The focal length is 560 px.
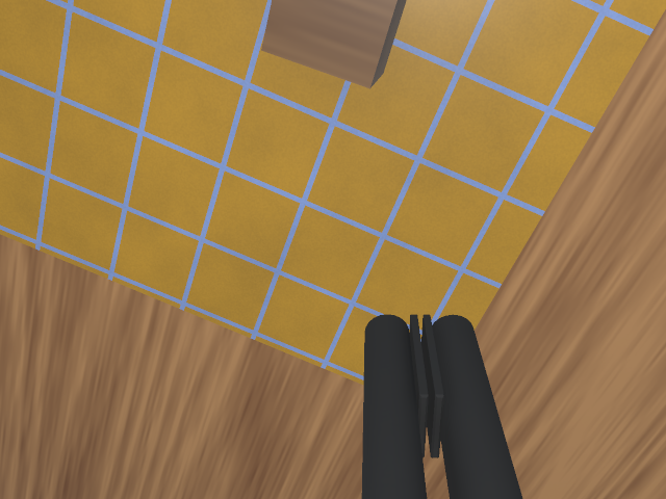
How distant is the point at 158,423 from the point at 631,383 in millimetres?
205

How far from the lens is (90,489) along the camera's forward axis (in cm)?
29.4

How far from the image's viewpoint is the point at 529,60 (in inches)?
6.60

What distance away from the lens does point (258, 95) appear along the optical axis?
0.19 metres

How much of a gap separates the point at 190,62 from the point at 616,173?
0.14 meters

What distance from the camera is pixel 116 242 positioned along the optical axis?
8.88 inches

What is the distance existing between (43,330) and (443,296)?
0.17 metres

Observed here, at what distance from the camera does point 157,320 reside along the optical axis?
23.9 cm

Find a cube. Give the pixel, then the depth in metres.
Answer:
[335,35], 0.147 metres

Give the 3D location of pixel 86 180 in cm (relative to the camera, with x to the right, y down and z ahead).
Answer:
(-9.2, -2.6, 21.6)

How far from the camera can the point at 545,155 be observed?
0.18 m

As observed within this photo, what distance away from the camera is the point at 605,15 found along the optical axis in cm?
15.8

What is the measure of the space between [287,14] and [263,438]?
0.604 ft

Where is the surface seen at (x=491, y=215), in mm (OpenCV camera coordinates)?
(55, -12, 190)

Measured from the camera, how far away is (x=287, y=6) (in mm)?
146
